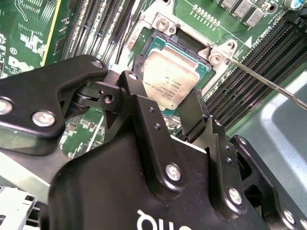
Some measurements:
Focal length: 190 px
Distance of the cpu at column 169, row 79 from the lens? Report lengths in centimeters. It's about 15.0 centimeters away.
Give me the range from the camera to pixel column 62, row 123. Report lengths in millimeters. About 66 millimeters from the camera.
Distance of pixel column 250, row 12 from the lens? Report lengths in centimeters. Approximately 12.4 centimeters.
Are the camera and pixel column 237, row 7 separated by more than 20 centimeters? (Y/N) N
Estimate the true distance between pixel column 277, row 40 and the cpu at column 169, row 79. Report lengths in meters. roughly 0.083 meters
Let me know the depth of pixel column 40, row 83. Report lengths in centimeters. Maybe 7.4 centimeters.
